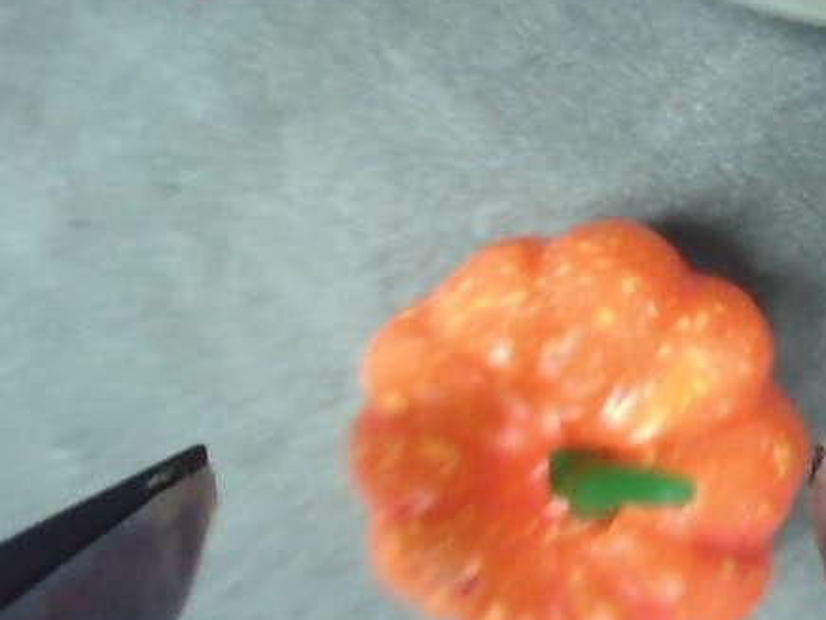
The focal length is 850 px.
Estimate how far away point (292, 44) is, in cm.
20.7
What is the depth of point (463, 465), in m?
0.146
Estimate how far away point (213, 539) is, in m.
0.207
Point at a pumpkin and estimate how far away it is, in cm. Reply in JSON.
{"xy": [580, 446], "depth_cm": 14.1}
